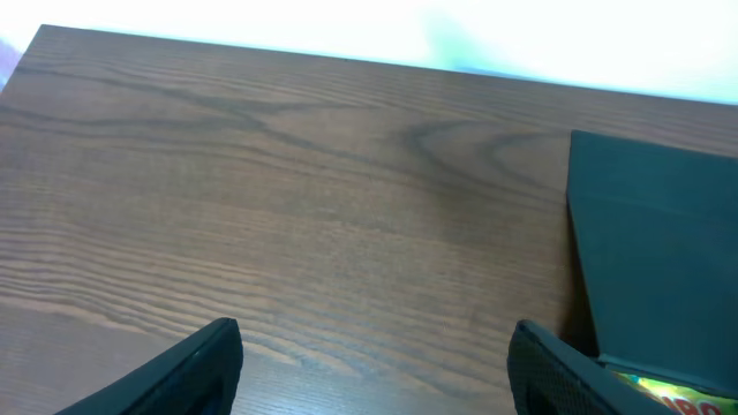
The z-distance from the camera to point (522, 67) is 17.4 inches.
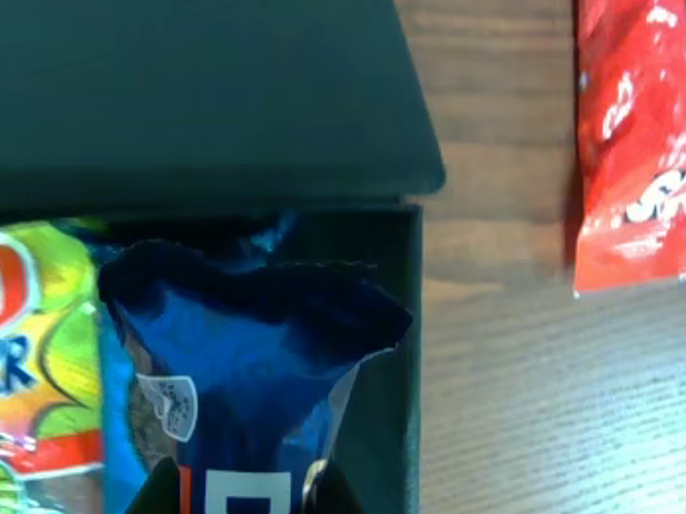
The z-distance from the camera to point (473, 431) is 8.9 inches.
